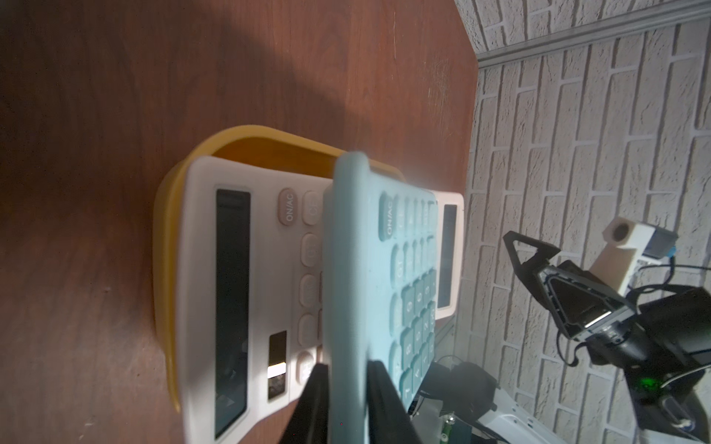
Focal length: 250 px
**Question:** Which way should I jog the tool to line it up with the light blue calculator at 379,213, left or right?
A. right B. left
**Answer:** A

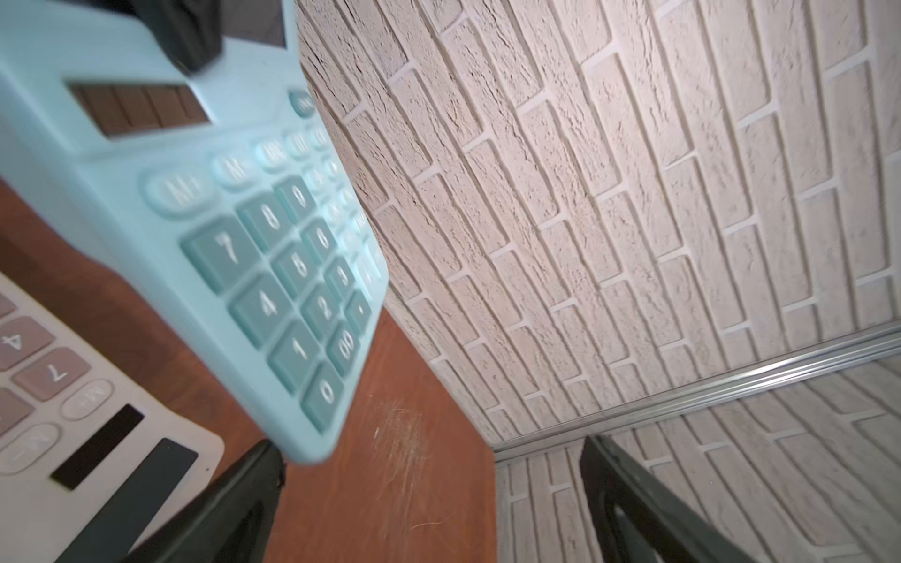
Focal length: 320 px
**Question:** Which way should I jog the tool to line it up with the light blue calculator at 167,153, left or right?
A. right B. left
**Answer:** B

